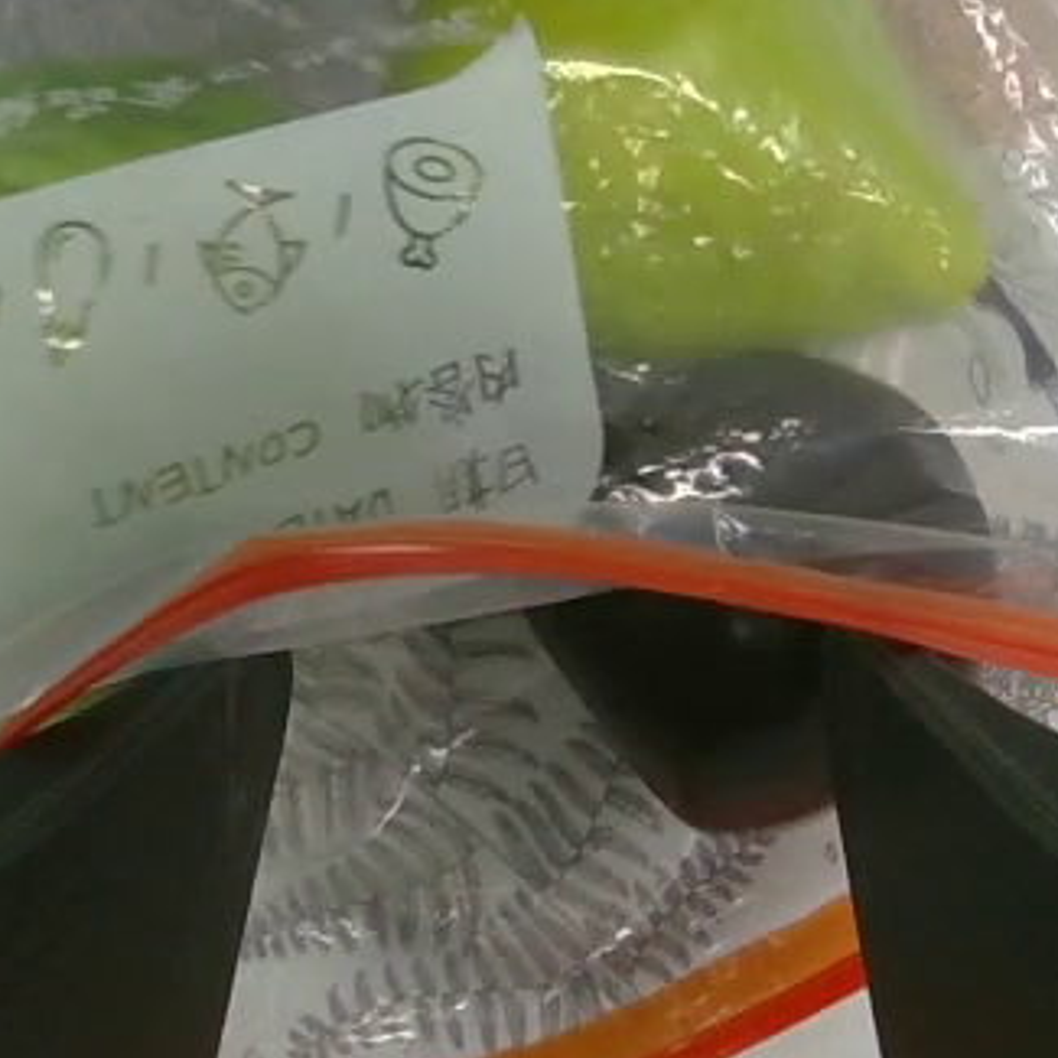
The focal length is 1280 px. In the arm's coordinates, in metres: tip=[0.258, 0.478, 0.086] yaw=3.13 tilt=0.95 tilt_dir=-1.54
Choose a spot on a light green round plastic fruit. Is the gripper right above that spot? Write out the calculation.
Light green round plastic fruit: at (766, 200)
Spot straight below the gripper: (551, 639)
Gap right in the image ~ 0.026 m
Gap up in the image ~ 0.054 m
Image right, in the arm's axes = (cos(yaw), sin(yaw)) = (cos(3.13), sin(3.13)) = (-1.000, 0.012)
Image up, in the arm's axes = (-sin(yaw), cos(yaw)) = (-0.012, -1.000)
Move = gap right * image right + gap up * image up = 0.026 * (-1.000, 0.012) + 0.054 * (-0.012, -1.000) = (-0.027, -0.054) m
New position = tip + move = (0.258, 0.478) + (-0.027, -0.054) = (0.231, 0.424) m
Length of the move = sqrt((-0.027)**2 + (-0.054)**2) = 0.060 m
Lined up (within 0.02 m)? 0.060 >= 0.02, so no
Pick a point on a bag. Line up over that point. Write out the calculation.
Bag: at (470, 183)
Spot straight below the gripper: (551, 639)
Gap right in the image ~ -0.007 m
Gap up in the image ~ 0.046 m
Image right, in the arm's axes = (cos(yaw), sin(yaw)) = (cos(3.13), sin(3.13)) = (-1.000, 0.012)
Image up, in the arm's axes = (-sin(yaw), cos(yaw)) = (-0.012, -1.000)
Move = gap right * image right + gap up * image up = -0.007 * (-1.000, 0.012) + 0.046 * (-0.012, -1.000) = (0.006, -0.046) m
New position = tip + move = (0.258, 0.478) + (0.006, -0.046) = (0.264, 0.432) m
Length of the move = sqrt(0.006**2 + (-0.046)**2) = 0.046 m
Lined up before the move (within 0.02 m)? 0.046 >= 0.02, so no
